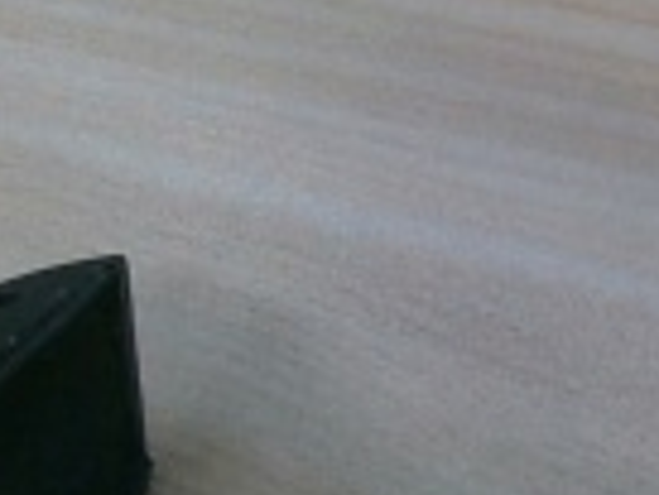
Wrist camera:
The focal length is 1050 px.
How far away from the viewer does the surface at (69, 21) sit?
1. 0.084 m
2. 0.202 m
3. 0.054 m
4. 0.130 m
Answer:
4
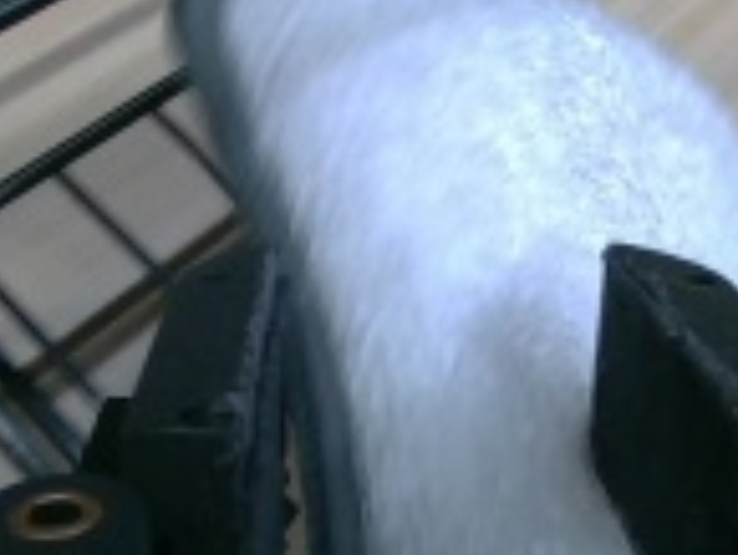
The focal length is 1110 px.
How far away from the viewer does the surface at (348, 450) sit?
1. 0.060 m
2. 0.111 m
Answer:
2
